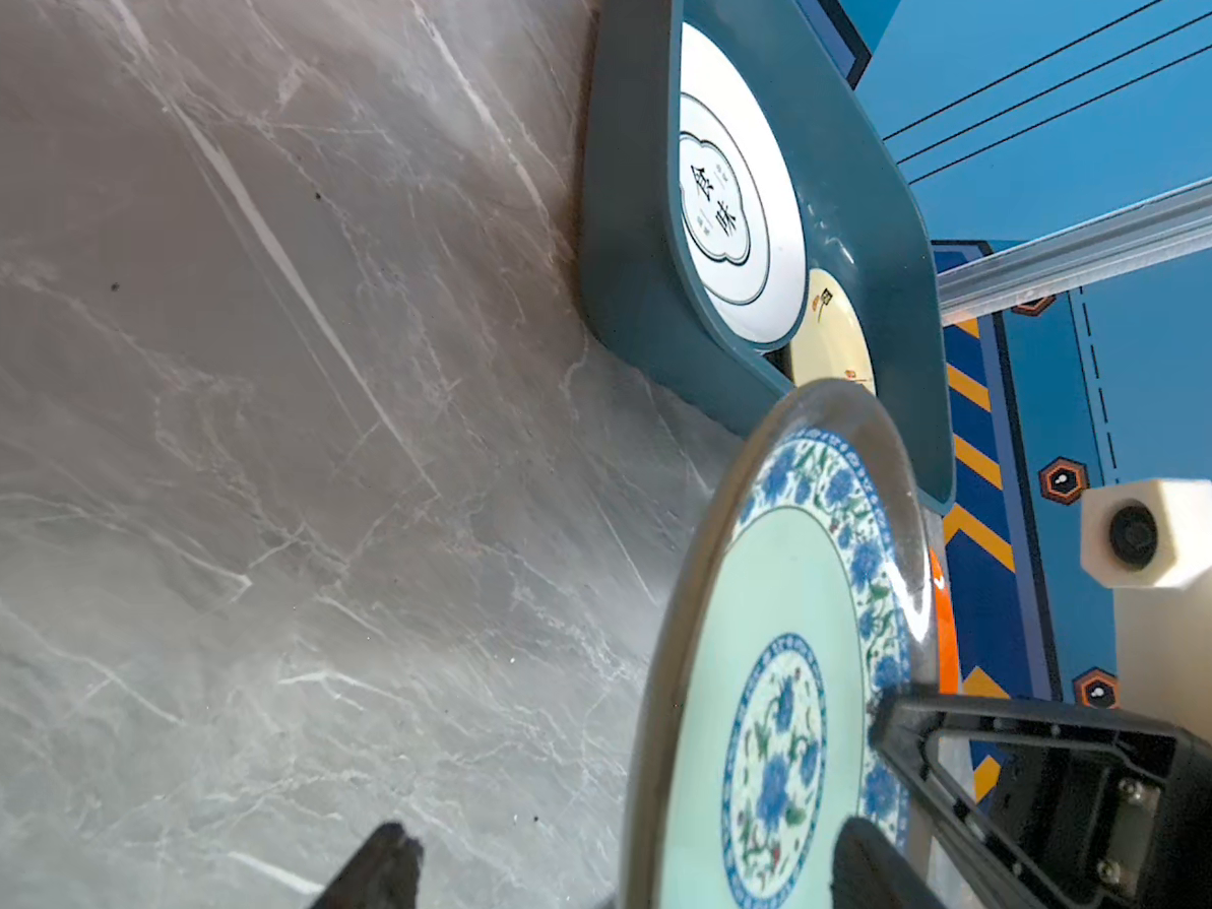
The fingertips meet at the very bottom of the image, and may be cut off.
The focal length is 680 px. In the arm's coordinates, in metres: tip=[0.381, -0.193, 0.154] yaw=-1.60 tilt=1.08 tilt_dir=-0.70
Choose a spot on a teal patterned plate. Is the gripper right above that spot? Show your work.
Teal patterned plate: at (764, 769)
Where the gripper would land: (620, 865)
Offset right in the image ~ 0.053 m
Offset up in the image ~ 0.008 m
Image right, in the arm's axes = (cos(yaw), sin(yaw)) = (cos(-1.60), sin(-1.60)) = (-0.029, -1.000)
Image up, in the arm's axes = (-sin(yaw), cos(yaw)) = (1.000, -0.029)
Move = offset right * image right + offset up * image up = 0.053 * (-0.029, -1.000) + 0.008 * (1.000, -0.029) = (0.006, -0.053) m
New position = tip + move = (0.381, -0.193) + (0.006, -0.053) = (0.387, -0.246) m
Length of the move = sqrt(0.006**2 + (-0.053)**2) = 0.053 m
Lined up (within 0.02 m)? 0.053 >= 0.02, so no
